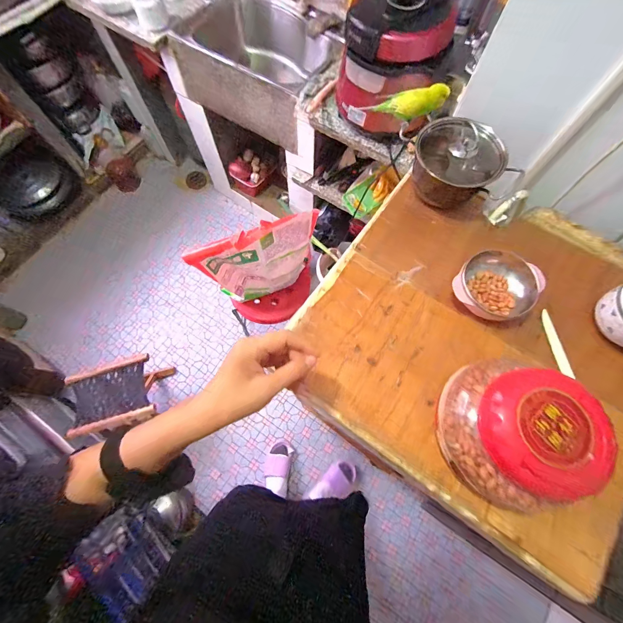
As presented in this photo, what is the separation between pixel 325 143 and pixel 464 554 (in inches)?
63.80

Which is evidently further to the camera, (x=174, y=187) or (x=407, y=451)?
(x=174, y=187)

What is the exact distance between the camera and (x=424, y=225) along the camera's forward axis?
0.55m

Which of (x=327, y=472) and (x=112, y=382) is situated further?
(x=327, y=472)

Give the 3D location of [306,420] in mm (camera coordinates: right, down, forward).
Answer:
(-24, 504, 1375)

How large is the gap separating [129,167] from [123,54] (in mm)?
625

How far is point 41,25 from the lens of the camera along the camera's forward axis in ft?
3.85

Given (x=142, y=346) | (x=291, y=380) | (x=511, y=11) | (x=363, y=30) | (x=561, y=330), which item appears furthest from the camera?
(x=142, y=346)

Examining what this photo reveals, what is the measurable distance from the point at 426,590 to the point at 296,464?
2.153ft

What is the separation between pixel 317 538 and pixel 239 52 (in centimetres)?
172.6

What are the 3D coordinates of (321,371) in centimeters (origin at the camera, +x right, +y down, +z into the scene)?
(1.6, 9.4, 46.9)

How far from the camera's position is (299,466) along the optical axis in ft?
4.28

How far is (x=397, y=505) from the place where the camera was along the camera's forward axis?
4.048ft

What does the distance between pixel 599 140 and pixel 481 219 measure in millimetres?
201

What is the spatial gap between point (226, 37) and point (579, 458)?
158.1cm

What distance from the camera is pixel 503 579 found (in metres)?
1.06

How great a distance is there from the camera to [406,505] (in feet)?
4.05

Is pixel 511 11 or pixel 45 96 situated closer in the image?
pixel 511 11

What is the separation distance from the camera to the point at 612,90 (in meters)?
0.43

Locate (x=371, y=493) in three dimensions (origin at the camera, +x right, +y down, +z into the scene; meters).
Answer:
(0.251, 0.760, 1.248)

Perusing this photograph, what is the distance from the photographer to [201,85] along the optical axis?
1154mm

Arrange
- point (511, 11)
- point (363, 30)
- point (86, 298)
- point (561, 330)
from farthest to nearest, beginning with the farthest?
point (86, 298)
point (363, 30)
point (561, 330)
point (511, 11)

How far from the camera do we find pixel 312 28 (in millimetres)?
1036
